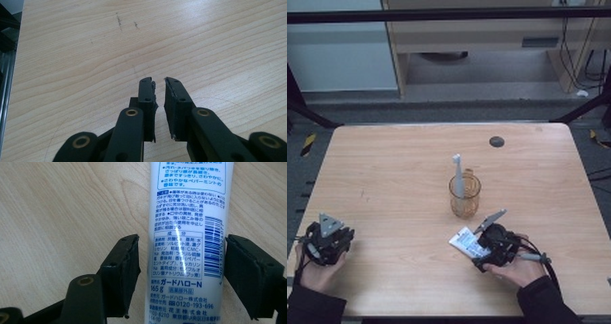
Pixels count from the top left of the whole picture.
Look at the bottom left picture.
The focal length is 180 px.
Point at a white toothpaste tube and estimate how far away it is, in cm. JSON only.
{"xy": [186, 198], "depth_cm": 10.1}
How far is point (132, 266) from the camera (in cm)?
8.5
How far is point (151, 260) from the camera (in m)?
0.096
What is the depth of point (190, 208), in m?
0.099
